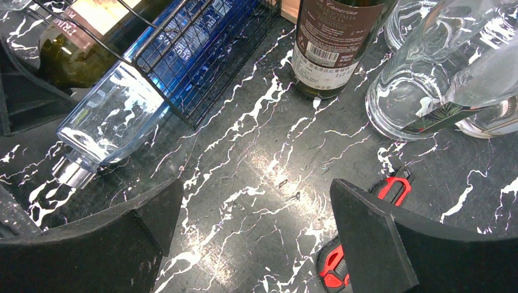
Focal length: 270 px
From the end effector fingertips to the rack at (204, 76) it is 8.9 inches.
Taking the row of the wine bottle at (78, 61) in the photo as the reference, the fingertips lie below it.
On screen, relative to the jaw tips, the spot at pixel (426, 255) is lower.
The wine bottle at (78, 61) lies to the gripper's left.
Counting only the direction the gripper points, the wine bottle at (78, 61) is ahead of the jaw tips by 6.9 inches.
